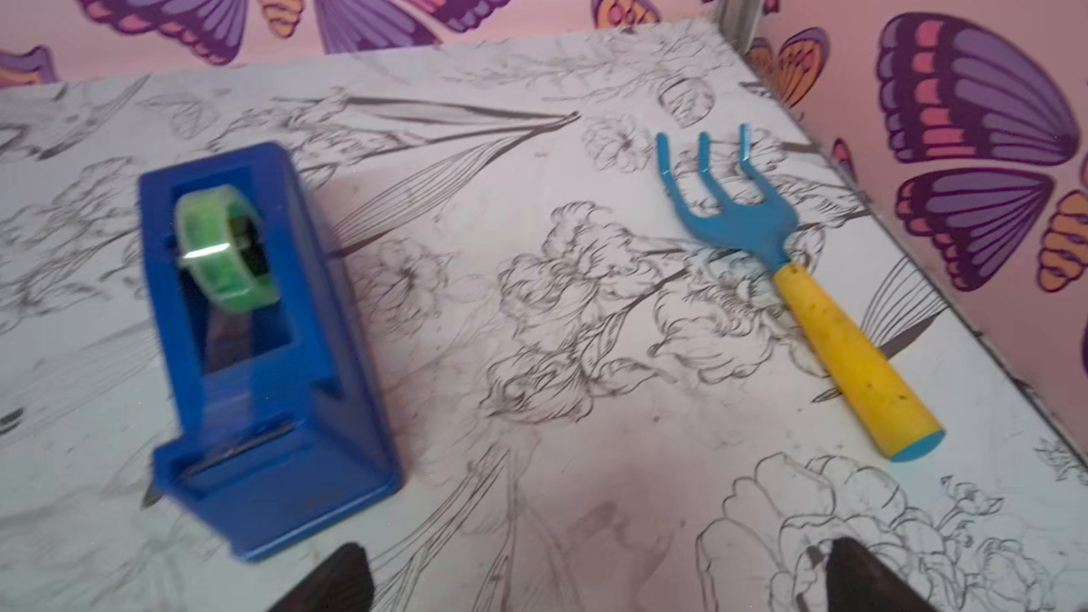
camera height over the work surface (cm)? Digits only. 20
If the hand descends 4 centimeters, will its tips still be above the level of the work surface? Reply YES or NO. YES
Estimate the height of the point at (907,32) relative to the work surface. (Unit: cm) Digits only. 6
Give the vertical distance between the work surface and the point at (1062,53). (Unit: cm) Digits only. 9
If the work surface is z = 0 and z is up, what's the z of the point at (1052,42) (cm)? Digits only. 9
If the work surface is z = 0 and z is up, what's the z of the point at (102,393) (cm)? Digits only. 0
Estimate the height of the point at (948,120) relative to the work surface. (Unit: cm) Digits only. 4
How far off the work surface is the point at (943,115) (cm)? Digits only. 4
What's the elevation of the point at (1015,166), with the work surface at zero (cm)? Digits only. 4
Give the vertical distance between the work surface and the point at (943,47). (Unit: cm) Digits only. 6
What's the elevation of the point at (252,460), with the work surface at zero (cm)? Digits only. 6
